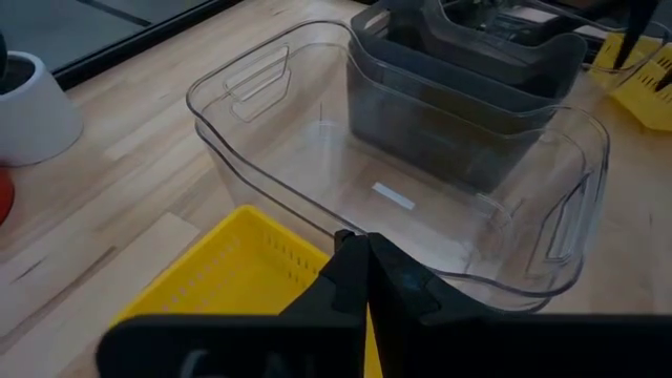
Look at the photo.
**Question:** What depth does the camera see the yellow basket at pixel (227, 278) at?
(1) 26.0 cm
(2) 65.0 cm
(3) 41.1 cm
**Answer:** (1)

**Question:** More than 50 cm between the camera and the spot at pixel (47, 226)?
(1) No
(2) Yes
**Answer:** (1)

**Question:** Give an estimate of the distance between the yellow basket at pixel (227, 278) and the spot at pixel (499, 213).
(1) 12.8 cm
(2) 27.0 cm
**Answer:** (2)

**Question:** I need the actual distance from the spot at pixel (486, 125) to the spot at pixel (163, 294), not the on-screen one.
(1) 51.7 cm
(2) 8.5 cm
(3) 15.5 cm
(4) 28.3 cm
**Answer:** (4)

